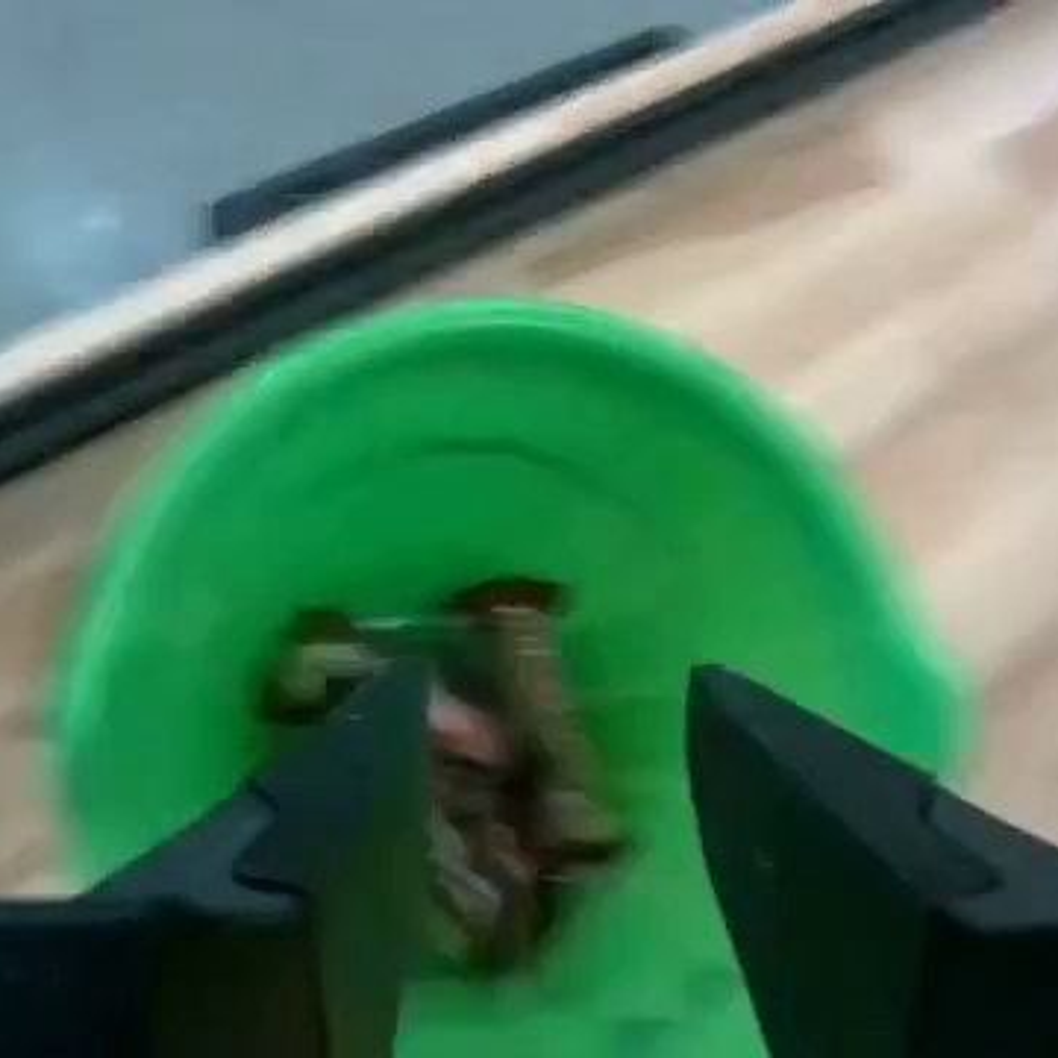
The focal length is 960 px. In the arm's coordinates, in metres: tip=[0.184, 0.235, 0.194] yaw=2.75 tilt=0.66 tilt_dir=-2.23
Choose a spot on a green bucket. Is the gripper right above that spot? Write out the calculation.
Green bucket: pixel (471, 442)
Where the gripper would land: (382, 778)
Gap right in the image: about 0.009 m
Gap up in the image: about 0.074 m
Image right, in the arm's axes = (cos(yaw), sin(yaw)) = (cos(2.75), sin(2.75)) = (-0.924, 0.382)
Image up, in the arm's axes = (-sin(yaw), cos(yaw)) = (-0.382, -0.924)
Move = gap right * image right + gap up * image up = 0.009 * (-0.924, 0.382) + 0.074 * (-0.382, -0.924) = (-0.037, -0.065) m
Goal = tip + move = (0.184, 0.235) + (-0.037, -0.065) = (0.147, 0.170) m
Distance to move = sqrt((-0.037)^2 + (-0.065)^2) = 0.075 m
Lined up (within 0.02 m)? 0.075 >= 0.02, so no
